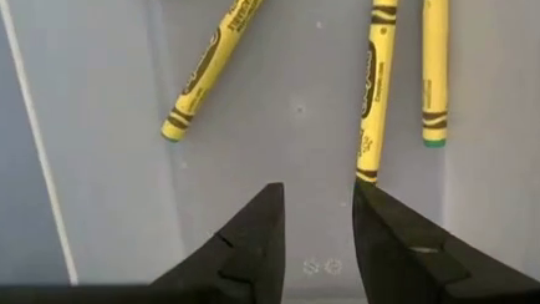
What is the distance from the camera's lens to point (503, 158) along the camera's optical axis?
160 millimetres

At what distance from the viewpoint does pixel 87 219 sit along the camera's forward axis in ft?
0.633

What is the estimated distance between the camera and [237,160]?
0.170 meters

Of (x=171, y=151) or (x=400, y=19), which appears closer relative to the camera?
(x=400, y=19)

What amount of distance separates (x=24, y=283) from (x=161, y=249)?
8.0 cm

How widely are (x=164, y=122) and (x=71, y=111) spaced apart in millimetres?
42

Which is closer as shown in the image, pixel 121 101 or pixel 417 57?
pixel 417 57

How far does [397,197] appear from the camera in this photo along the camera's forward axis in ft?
0.555

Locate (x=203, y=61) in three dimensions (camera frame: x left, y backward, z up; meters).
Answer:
(0.024, -0.150, 0.033)

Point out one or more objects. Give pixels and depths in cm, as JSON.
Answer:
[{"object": "yellow crayons", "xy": [373, 84], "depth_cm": 14.5}]

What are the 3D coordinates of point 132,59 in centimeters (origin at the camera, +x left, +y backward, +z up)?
(5.5, -16.2, 3.7)

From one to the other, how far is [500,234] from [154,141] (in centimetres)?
15.3

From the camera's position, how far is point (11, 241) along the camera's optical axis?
0.667ft

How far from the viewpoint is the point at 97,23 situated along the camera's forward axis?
0.524ft

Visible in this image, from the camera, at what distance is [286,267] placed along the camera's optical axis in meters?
0.189

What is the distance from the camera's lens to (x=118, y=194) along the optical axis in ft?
0.607

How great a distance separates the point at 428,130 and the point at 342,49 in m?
0.044

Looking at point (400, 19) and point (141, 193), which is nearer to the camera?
point (400, 19)
